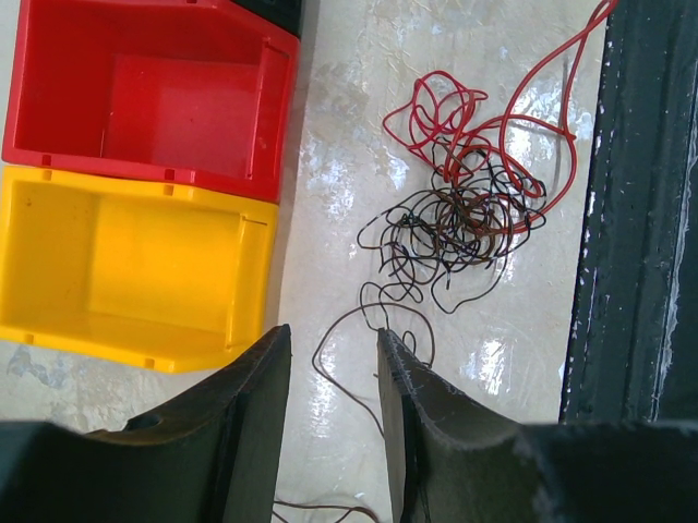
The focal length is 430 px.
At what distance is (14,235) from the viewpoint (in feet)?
0.947

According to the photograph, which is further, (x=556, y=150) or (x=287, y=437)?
(x=287, y=437)

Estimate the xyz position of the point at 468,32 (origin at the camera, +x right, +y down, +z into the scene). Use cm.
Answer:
(8.5, -17.6, 31.9)

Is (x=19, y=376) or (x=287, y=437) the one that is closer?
(x=287, y=437)

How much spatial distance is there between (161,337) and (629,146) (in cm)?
36.9

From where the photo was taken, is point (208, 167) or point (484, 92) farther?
point (208, 167)

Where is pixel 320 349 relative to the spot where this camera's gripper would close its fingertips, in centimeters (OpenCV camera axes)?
(-2.0, 4.3, 19.0)

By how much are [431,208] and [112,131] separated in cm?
27.2

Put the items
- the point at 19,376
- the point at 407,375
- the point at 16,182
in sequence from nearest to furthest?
the point at 407,375
the point at 16,182
the point at 19,376

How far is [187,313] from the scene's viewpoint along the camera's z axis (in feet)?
1.144

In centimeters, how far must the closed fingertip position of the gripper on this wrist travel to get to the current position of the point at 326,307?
19.0

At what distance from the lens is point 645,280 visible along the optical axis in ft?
0.994

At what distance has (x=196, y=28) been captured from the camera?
0.956 feet

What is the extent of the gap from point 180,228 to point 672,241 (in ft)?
1.225

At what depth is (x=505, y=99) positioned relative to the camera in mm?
317

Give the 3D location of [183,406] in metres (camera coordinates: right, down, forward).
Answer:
(-0.033, 0.027, 0.080)

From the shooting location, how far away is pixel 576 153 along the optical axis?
292 millimetres

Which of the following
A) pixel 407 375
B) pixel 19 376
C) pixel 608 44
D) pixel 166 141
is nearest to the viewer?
pixel 407 375

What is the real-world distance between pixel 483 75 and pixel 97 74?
30.4 cm

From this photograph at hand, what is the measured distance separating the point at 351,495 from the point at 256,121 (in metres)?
0.295

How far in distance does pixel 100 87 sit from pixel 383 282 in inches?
10.99

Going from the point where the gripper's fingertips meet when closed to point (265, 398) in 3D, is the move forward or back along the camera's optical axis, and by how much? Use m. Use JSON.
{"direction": "back", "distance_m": 0.047}

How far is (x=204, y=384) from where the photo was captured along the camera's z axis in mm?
93

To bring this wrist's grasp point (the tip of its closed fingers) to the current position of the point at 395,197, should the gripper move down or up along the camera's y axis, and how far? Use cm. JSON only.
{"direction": "up", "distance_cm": 7.6}

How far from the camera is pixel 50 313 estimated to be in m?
0.319

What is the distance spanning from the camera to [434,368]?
32.8 centimetres

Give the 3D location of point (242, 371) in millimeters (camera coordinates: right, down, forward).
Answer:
(-27, 25, 101)
